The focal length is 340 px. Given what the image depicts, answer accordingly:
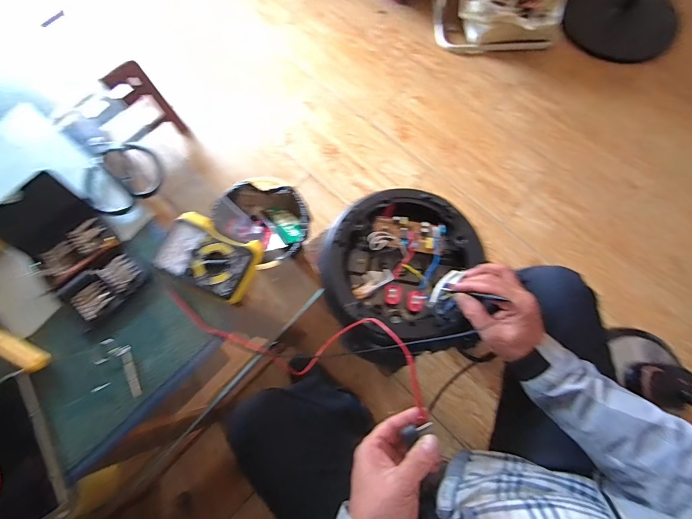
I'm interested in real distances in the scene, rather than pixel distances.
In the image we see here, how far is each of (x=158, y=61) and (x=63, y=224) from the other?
1.026 m

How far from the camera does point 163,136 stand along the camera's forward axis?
1302 mm

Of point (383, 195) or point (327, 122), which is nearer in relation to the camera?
point (383, 195)

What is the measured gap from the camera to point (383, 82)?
4.463ft

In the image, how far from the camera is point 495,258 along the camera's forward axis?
1.095 metres

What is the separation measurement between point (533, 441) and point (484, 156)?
0.968 metres

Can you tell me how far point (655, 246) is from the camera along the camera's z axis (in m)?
1.105

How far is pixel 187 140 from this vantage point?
1.313 m

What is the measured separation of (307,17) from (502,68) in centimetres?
82.7

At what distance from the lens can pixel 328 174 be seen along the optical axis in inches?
48.90

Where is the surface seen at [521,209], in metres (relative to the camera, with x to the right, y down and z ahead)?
(0.593, -0.168, 1.158)

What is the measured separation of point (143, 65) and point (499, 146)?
1283 mm

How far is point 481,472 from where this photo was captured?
50.3 cm

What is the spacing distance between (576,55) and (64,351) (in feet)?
5.921

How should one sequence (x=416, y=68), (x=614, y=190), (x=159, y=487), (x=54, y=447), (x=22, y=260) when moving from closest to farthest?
(x=54, y=447) < (x=22, y=260) < (x=159, y=487) < (x=614, y=190) < (x=416, y=68)

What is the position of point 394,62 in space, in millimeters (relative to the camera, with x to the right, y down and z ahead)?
(197, -794, 1385)

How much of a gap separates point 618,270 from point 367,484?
1.104 metres

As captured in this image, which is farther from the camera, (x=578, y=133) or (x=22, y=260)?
(x=578, y=133)

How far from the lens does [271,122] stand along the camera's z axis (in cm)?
135.0

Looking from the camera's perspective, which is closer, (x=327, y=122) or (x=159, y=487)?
(x=159, y=487)

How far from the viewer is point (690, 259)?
1.087 m

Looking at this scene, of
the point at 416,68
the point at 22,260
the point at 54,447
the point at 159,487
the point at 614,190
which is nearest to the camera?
the point at 54,447

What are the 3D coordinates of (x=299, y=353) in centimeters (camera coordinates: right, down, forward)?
(-14.1, 28.5, 104.2)
